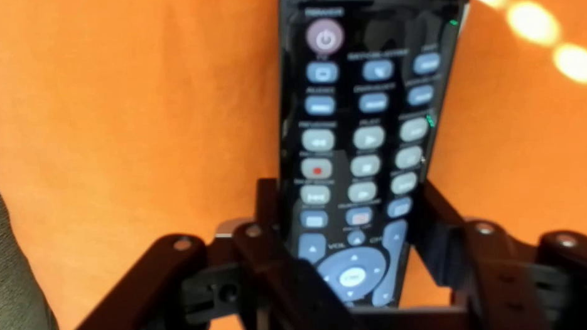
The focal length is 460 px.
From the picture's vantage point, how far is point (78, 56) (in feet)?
0.496

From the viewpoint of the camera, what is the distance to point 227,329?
238 millimetres

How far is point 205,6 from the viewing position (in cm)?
14.6

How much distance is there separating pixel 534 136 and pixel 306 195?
11.1 cm

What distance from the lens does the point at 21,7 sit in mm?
143

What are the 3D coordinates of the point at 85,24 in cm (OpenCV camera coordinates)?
(-6.8, -4.6, 14.6)

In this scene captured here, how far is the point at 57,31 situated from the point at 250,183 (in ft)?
0.290

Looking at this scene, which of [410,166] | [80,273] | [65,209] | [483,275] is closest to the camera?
[483,275]

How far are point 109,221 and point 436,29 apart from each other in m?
0.146

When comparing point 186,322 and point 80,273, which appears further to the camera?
point 80,273

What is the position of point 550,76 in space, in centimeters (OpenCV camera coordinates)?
(9.7, -3.4, 18.1)

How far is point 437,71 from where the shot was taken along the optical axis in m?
0.128

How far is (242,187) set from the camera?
0.605 feet

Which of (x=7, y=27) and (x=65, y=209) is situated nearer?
(x=7, y=27)

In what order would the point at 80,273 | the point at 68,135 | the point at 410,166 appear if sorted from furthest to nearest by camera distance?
1. the point at 80,273
2. the point at 68,135
3. the point at 410,166

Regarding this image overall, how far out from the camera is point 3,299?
322 mm

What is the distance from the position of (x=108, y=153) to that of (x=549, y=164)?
180 millimetres

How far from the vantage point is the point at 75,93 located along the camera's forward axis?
0.518 feet

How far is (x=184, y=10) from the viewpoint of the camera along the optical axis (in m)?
0.146

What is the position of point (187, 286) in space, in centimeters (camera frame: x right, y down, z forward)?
(-2.5, 2.8, 10.8)

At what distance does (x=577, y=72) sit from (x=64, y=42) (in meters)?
0.188

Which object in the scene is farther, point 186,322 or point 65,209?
point 65,209

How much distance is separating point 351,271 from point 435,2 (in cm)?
8.9
